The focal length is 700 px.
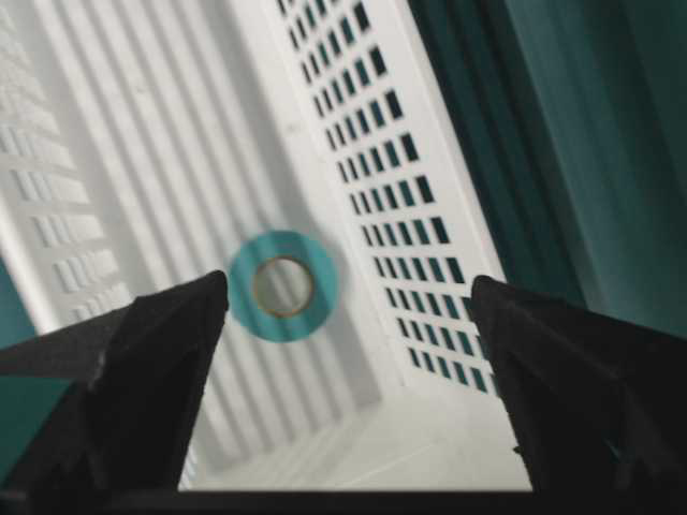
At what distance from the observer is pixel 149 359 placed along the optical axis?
105 millimetres

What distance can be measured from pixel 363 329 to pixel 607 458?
23.5cm

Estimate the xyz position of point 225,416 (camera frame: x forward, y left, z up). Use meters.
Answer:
(0.339, 0.055, -0.073)

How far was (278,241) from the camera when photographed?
1.077 feet

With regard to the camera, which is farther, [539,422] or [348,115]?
[348,115]

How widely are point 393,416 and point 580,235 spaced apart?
136mm

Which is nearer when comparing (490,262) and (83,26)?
(490,262)

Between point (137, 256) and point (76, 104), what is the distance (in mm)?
74

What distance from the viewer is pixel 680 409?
0.081 metres

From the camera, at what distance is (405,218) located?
278 mm

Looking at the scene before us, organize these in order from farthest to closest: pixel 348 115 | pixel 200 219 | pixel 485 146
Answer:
pixel 485 146, pixel 200 219, pixel 348 115

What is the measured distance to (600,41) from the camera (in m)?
0.343

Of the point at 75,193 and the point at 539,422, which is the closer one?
the point at 539,422

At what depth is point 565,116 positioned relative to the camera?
1.143ft

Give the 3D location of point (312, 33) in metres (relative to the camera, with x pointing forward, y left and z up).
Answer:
(0.292, 0.011, 0.098)

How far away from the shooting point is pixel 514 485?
0.286 metres

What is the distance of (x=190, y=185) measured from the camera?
0.328m

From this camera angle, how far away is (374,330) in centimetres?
35.4

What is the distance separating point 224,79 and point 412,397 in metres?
0.180

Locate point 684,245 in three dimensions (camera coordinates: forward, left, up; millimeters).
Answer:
(368, -182, 12)

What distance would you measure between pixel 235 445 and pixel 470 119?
0.201 meters

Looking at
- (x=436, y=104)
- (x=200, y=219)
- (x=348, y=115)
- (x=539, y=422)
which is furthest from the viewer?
(x=200, y=219)

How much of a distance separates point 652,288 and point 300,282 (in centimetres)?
18.7
